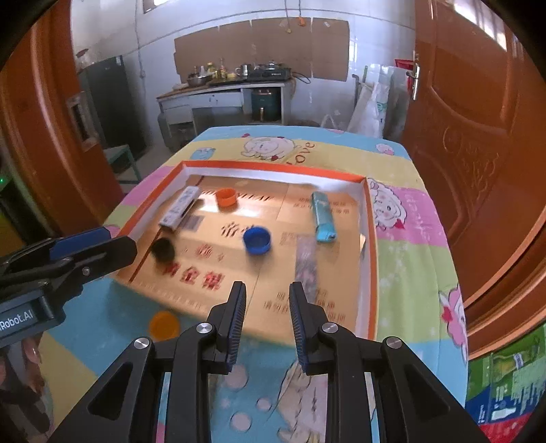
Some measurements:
Input: Seen by the camera, which item is not farther left, the teal lighter or the orange cap at pixel 226,197?
a. the teal lighter
b. the orange cap
Output: a
Input: Would the cartoon sheep cloth at pixel 416,273 be right of centre in a horizontally flipped copy of this image?
a. yes
b. no
Output: b
Input: Sorting detections by x descending, would the orange-rimmed cardboard tray at pixel 370,239 come before or after an object sitting exactly at the image centre?
a. after
b. before
Output: b
